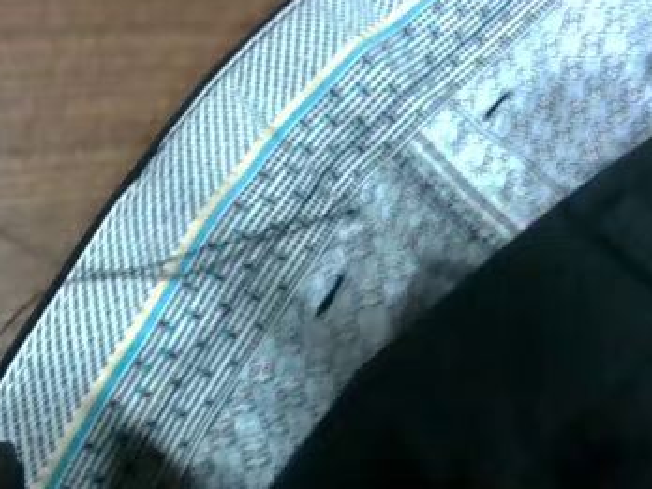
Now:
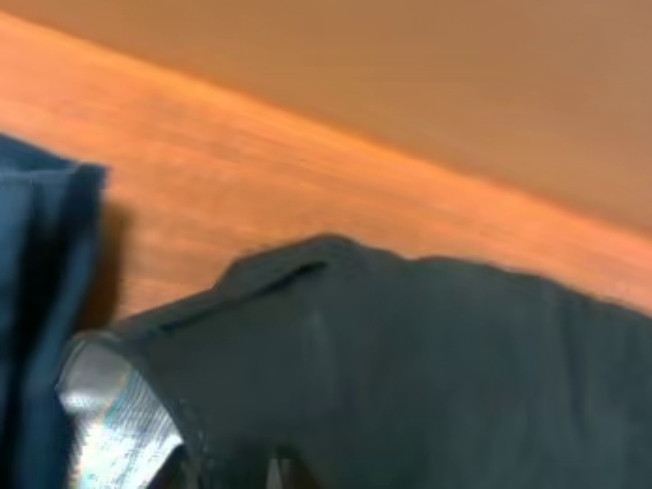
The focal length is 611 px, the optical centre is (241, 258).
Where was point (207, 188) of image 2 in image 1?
out of view
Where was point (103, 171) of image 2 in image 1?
out of view
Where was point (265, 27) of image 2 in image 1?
out of view
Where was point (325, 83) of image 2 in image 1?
out of view
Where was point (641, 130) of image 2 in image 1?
out of view
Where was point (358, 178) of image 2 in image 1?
out of view
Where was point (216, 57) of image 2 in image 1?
out of view
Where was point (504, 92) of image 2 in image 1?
out of view
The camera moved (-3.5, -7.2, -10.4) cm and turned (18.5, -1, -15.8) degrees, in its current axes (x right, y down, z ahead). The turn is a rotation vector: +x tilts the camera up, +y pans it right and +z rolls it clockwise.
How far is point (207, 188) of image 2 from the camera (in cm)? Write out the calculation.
Match in image 1: out of view, so can't triangulate
Estimated depth ≈ 28.6 cm
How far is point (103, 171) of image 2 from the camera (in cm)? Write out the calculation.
Match in image 1: out of view, so can't triangulate
Estimated depth ≈ 23.3 cm
